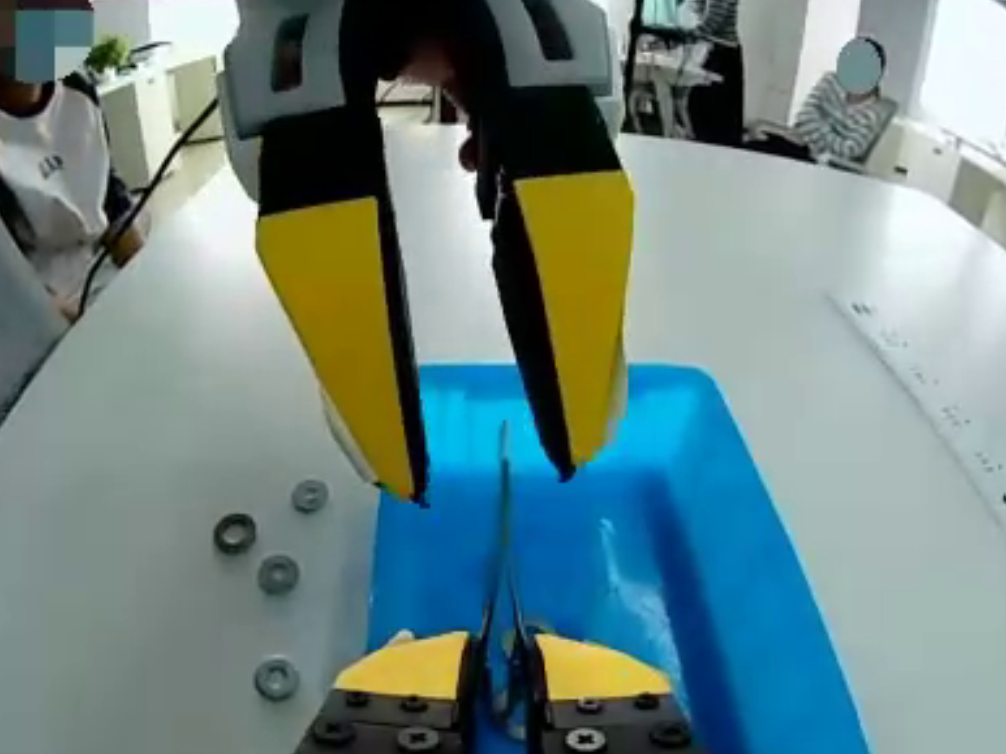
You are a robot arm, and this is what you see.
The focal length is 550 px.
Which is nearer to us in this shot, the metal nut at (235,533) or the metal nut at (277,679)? the metal nut at (277,679)
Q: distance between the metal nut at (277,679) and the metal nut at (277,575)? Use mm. 42 mm
